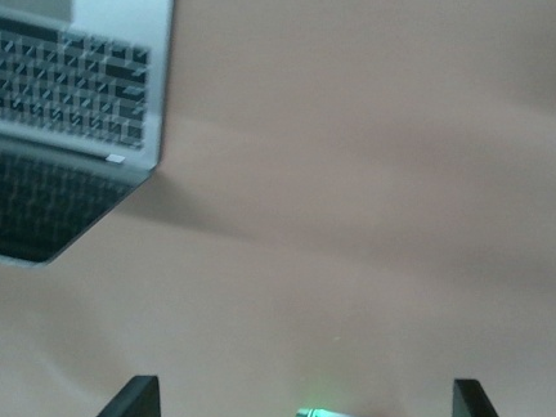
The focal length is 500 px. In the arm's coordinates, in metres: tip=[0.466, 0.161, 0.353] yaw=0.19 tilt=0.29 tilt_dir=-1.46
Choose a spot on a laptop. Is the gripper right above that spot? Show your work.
Laptop: at (50, 0)
Going straight down, the gripper lands at: (336, 126)
Error right in the image ≈ -0.250 m
Error up in the image ≈ 0.120 m
Image right, in the arm's axes = (cos(yaw), sin(yaw)) = (cos(0.19), sin(0.19)) = (0.982, 0.189)
Image up, in the arm's axes = (-sin(yaw), cos(yaw)) = (-0.189, 0.982)
Move = error right · image right + error up · image up = -0.250 · (0.982, 0.189) + 0.120 · (-0.189, 0.982) = (-0.268, 0.071) m
Goal = tip + move = (0.466, 0.161) + (-0.268, 0.071) = (0.198, 0.232) m
Distance to move = √((-0.268)² + 0.071²) = 0.277 m
Lined up (within 0.02 m)? 0.277 ≥ 0.02, so no
